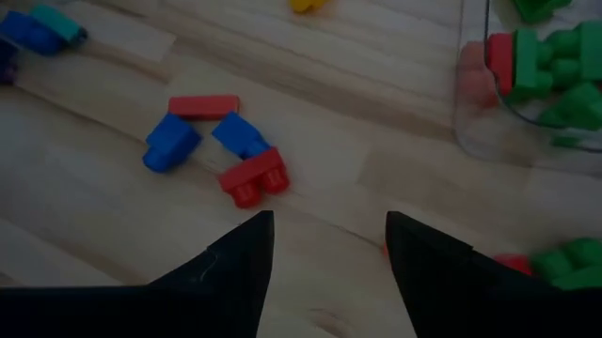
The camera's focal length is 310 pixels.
Q1. Can you tell which is nearer the fingertips, the red bar or the red two-stud brick? Answer in a sentence.
A1. The red two-stud brick is closer.

